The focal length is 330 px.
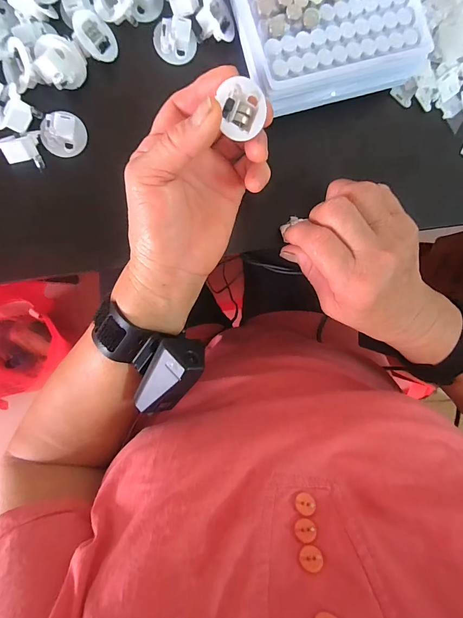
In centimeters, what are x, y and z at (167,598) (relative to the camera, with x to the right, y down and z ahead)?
(-3.2, 14.4, 16.4)

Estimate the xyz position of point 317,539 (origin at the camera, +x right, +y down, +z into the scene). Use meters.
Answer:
(0.050, 0.132, 0.188)

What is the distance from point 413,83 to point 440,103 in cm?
3.2

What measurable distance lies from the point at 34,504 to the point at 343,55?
0.396m

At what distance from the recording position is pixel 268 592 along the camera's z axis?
0.167 m

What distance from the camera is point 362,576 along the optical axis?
0.559 feet

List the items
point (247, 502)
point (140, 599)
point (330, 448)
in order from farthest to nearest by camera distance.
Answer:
point (330, 448)
point (247, 502)
point (140, 599)

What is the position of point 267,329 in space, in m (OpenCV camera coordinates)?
(0.046, 0.026, 0.422)

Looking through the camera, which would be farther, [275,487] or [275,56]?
[275,56]

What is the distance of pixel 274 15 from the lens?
233mm

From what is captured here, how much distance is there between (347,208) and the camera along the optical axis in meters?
0.228

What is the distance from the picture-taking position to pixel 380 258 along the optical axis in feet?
0.710

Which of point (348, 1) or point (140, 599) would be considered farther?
point (348, 1)

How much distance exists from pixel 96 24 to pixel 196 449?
32.0 centimetres

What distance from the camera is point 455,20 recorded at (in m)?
0.267

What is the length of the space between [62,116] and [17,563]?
0.299 metres

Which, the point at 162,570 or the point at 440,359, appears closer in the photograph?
the point at 162,570

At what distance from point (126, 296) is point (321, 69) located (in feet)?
0.716

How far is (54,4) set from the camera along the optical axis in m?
0.245

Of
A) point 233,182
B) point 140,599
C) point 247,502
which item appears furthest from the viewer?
point 233,182

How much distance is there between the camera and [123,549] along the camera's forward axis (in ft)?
0.616

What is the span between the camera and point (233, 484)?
206 millimetres

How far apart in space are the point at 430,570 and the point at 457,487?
0.053 m
